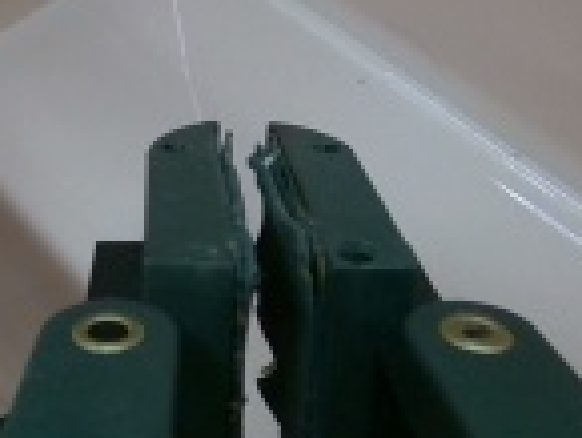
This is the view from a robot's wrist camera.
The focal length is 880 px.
Please report the distance between the lens and the spot at (319, 283).

about 7.9 cm

Report the depth value at the spot at (190, 251).

about 7.9 cm

What distance separates the spot at (291, 62) from the camera?

about 26.1 cm

